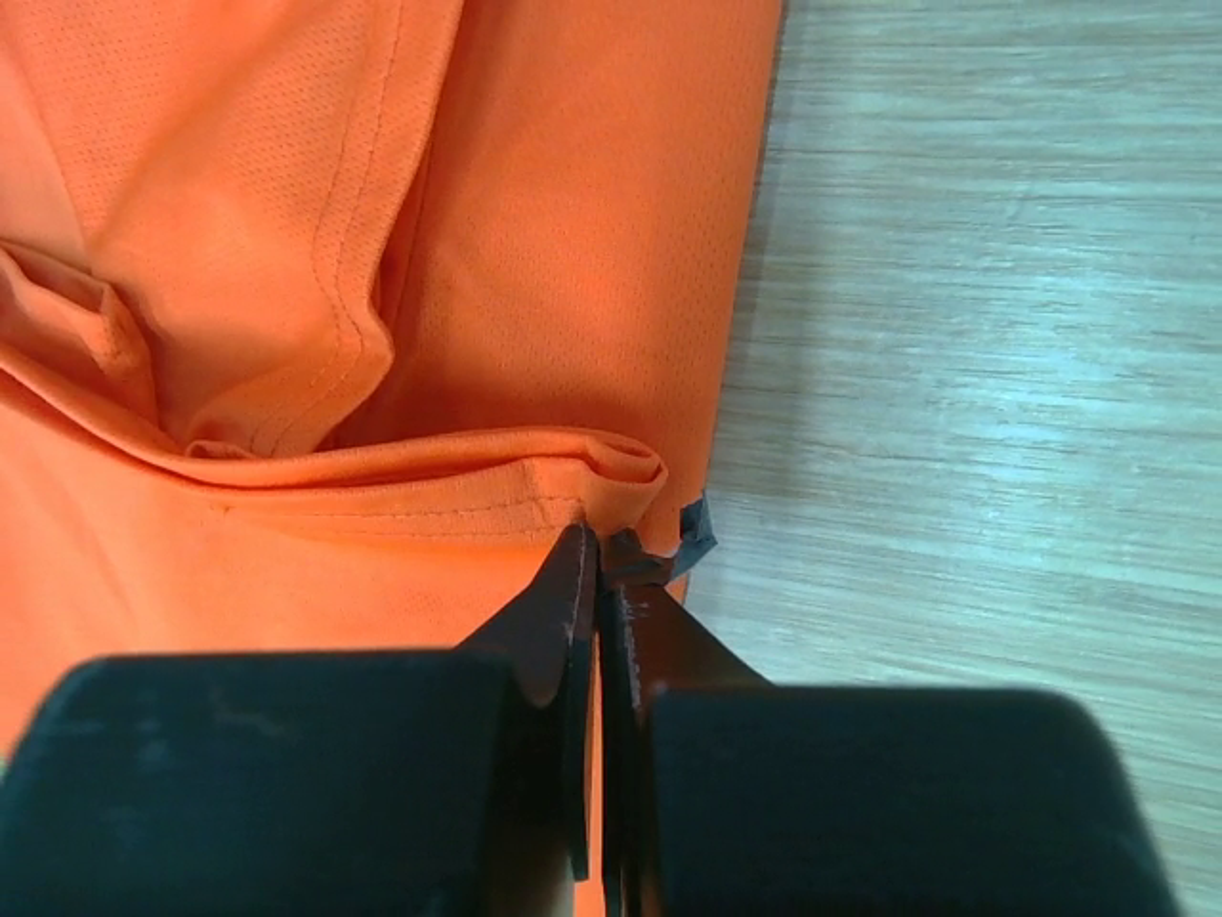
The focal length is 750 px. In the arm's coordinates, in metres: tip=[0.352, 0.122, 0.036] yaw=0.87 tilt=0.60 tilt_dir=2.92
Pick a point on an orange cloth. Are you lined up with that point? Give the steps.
Orange cloth: pixel (367, 276)
Going straight down, the gripper lands at: (632, 503)
Offset right in the picture ≈ -0.047 m
Offset up in the picture ≈ 0.051 m
Picture right, in the arm's axes = (cos(yaw), sin(yaw)) = (cos(0.87), sin(0.87)) = (0.645, 0.764)
Picture up, in the arm's axes = (-sin(yaw), cos(yaw)) = (-0.764, 0.645)
Move = offset right × picture right + offset up × picture up = -0.047 × (0.645, 0.764) + 0.051 × (-0.764, 0.645) = (-0.069, -0.003) m
New position = tip + move = (0.352, 0.122) + (-0.069, -0.003) = (0.283, 0.119) m
Length of the move = √((-0.069)² + (-0.003)²) = 0.069 m
Lined up (within 0.02 m)? 0.069 ≥ 0.02, so no
